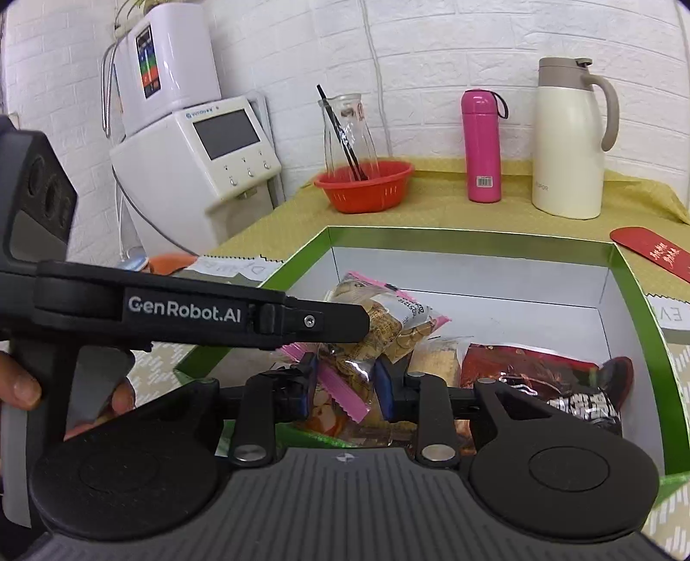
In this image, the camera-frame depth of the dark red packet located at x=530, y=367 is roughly 173 millimeters.
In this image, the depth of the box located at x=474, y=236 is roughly 255 millimeters.
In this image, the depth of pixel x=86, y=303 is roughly 61 millimeters.
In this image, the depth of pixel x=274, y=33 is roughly 562 millimeters.
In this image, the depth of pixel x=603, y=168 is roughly 363 millimeters.
